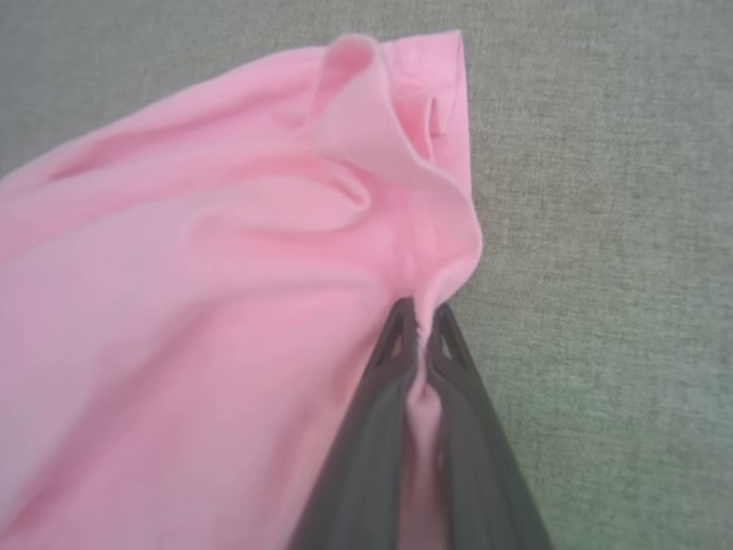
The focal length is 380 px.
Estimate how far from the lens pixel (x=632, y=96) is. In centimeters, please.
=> About 11.2 cm.
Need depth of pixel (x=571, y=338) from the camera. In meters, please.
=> About 0.106 m.
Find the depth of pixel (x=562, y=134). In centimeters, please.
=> About 11.6 cm.
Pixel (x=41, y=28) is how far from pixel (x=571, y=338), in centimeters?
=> About 28.6 cm.
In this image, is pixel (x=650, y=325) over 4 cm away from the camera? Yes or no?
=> Yes.
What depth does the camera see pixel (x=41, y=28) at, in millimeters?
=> About 201 mm.
